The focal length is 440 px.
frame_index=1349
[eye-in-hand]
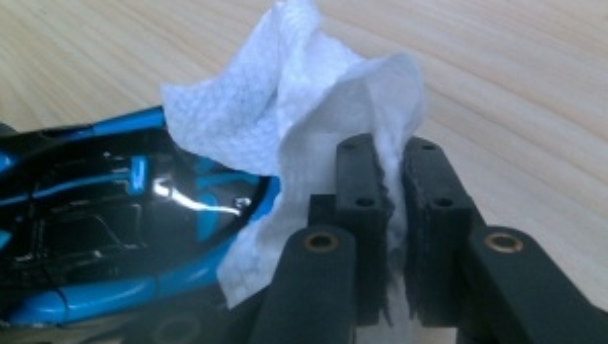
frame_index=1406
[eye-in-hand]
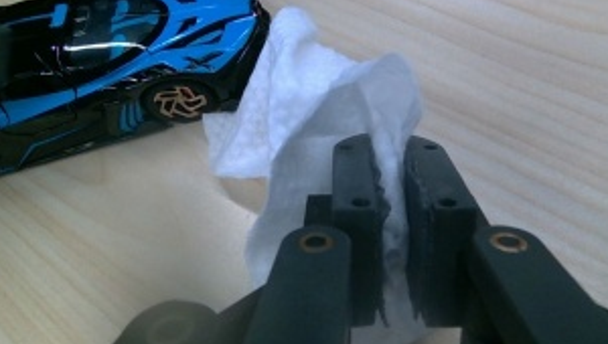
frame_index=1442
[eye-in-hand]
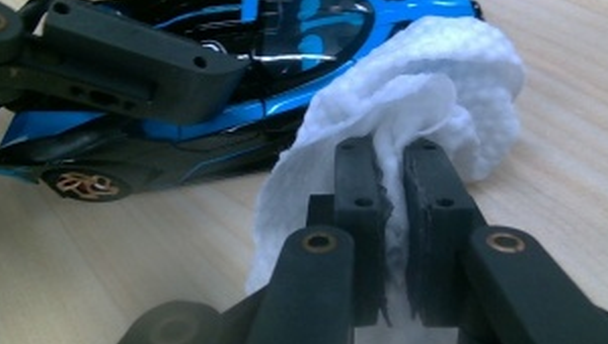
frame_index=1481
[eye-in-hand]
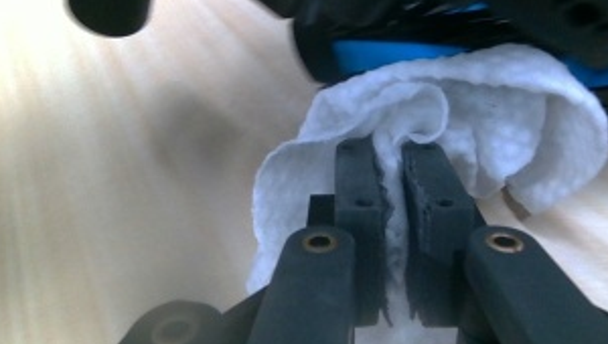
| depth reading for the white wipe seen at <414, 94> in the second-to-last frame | 7.8 centimeters |
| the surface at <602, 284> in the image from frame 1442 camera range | 9.3 centimeters |
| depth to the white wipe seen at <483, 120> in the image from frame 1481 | 8.6 centimeters |
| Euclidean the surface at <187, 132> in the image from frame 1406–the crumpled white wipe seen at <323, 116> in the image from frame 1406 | 8.0 centimeters |
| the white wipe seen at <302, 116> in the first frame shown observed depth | 9.3 centimeters |
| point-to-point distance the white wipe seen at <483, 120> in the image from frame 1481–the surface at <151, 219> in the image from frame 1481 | 10.5 centimeters |
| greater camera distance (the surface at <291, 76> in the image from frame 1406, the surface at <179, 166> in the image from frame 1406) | the surface at <179, 166> in the image from frame 1406 |
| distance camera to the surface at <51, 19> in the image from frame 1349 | 21.9 centimeters |
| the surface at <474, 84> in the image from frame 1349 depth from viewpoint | 15.1 centimeters |
